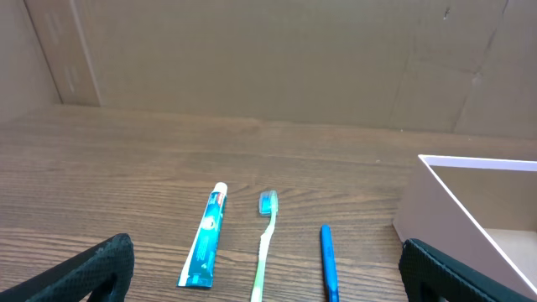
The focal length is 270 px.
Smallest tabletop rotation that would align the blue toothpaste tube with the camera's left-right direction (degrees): 83
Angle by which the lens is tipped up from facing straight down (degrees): 60
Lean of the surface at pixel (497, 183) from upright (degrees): 1
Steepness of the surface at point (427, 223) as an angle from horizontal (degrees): 89
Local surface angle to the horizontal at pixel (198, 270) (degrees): 14
